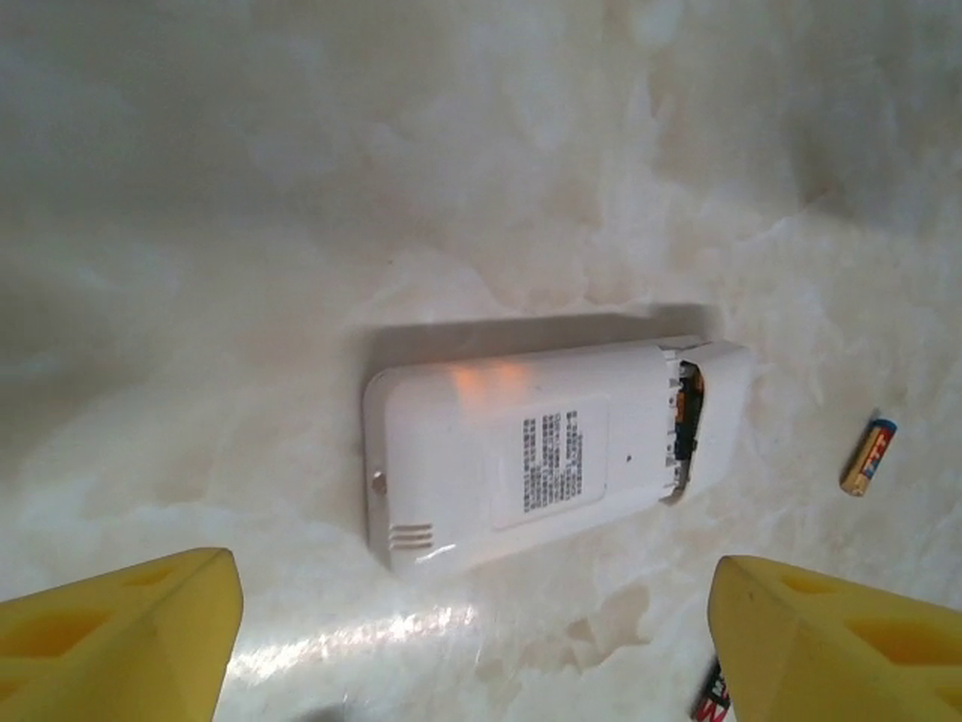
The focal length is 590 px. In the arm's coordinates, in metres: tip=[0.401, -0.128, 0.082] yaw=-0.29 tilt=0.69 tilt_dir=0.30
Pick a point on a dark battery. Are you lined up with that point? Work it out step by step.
Dark battery: pixel (689, 421)
Spot straight below the gripper: (329, 483)
Gap right in the image ≈ 0.114 m
Gap up in the image ≈ 0.007 m
Image right, in the arm's axes = (cos(yaw), sin(yaw)) = (cos(-0.29), sin(-0.29)) = (0.958, -0.286)
Image up, in the arm's axes = (-sin(yaw), cos(yaw)) = (0.286, 0.958)
Move = gap right × image right + gap up × image up = 0.114 × (0.958, -0.286) + 0.007 × (0.286, 0.958) = (0.111, -0.026) m
Goal = tip + move = (0.401, -0.128) + (0.111, -0.026) = (0.512, -0.154) m
Length of the move = √(0.111² + (-0.026)²) = 0.114 m
Lined up (within 0.02 m)? 0.114 ≥ 0.02, so no
